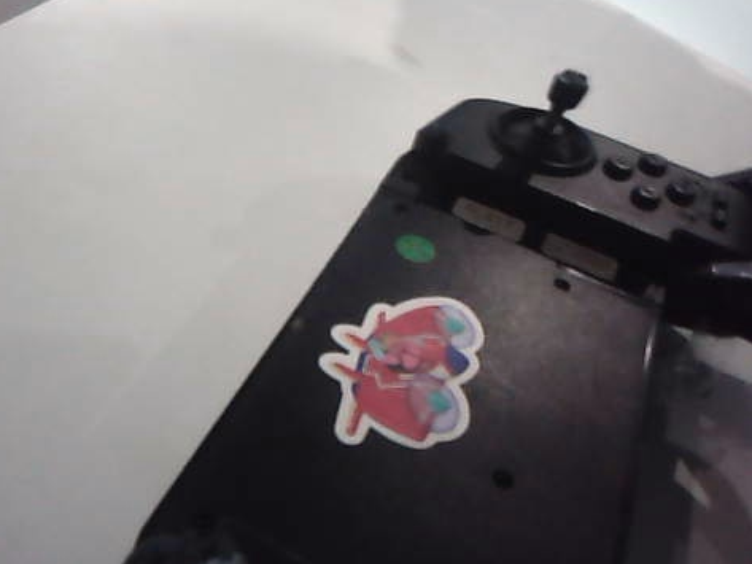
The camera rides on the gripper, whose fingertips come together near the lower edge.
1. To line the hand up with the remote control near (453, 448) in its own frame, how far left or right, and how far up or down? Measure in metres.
0.046 right, 0.024 down
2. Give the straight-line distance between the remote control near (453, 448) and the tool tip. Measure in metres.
0.070
